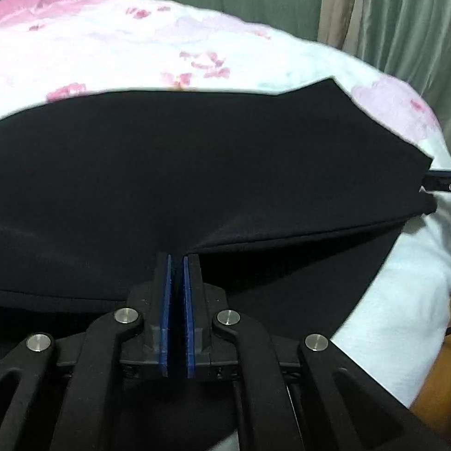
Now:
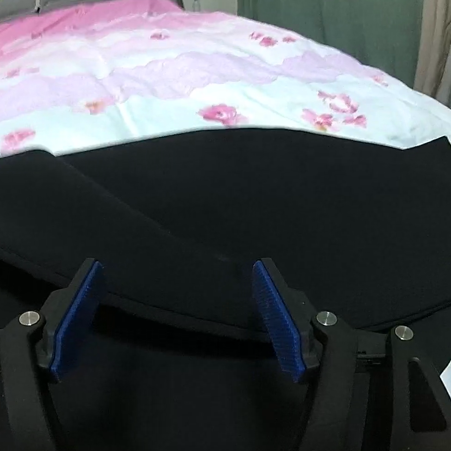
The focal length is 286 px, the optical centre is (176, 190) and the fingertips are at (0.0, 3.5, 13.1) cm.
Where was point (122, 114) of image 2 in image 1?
out of view
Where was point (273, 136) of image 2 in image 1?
[111, 101]
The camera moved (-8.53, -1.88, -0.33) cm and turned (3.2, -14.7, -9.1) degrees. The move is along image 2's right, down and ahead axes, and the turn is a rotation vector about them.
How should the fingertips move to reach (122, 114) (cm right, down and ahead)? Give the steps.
In image 1: out of view, so can't triangulate
Depth: about 34.7 cm
Right of the camera: about -6.8 cm
Down from the camera: about -9.6 cm
Offset = (right, down, depth) - fingertips = (-6.8, -9.6, 34.7) - (0.0, 3.5, 13.1) = (-6.8, -13.1, 21.6) cm
Between the fingers? no
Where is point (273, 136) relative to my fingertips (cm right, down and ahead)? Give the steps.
In image 1: (111, 101)
Lens distortion: too large to triangulate
Depth: about 26.0 cm
Right of the camera: about 9.3 cm
Down from the camera: about -5.3 cm
Offset = (right, down, depth) - fingertips = (9.3, -5.3, 26.0) - (0.0, 3.5, 13.1) = (9.3, -8.8, 12.9) cm
Between the fingers? no
